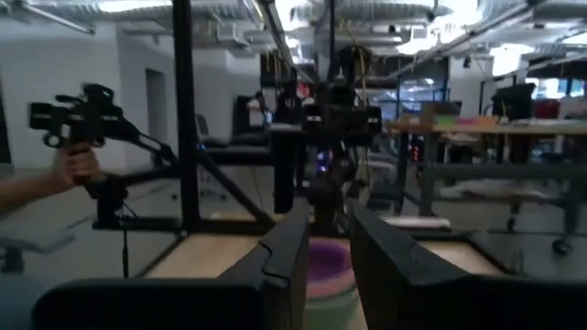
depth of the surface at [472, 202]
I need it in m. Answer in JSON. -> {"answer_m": 2.52}
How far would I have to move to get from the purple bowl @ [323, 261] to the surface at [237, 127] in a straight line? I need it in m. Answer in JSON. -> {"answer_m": 4.96}
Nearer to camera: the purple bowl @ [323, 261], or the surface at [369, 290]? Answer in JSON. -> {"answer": "surface at [369, 290]"}
